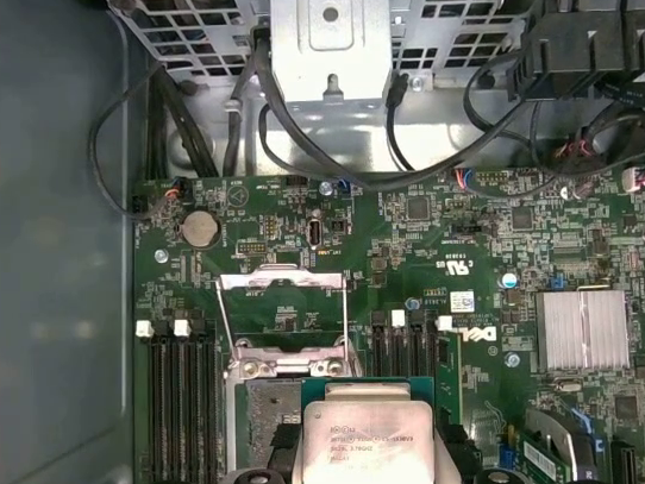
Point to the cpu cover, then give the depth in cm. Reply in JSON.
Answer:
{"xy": [282, 280], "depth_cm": 25.9}

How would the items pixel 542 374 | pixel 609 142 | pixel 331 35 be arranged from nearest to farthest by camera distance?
1. pixel 331 35
2. pixel 542 374
3. pixel 609 142

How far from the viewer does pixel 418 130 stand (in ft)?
0.930

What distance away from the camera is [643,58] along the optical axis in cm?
19.2

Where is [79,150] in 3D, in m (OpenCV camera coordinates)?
(-0.115, -0.043, 0.227)

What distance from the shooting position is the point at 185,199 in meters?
0.272

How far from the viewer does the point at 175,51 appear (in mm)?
257

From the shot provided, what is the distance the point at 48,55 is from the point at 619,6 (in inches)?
9.48

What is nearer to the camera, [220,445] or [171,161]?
[220,445]

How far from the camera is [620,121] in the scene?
0.270 m

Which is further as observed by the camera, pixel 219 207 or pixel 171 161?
pixel 171 161

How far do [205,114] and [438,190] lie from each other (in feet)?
0.491

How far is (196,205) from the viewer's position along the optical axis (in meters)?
0.273

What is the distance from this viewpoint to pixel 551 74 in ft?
0.638

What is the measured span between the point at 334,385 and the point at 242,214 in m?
0.138

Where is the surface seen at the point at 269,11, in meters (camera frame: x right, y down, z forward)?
(-0.024, -0.105, 0.218)

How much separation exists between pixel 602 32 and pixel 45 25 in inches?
9.21

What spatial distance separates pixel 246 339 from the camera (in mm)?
262
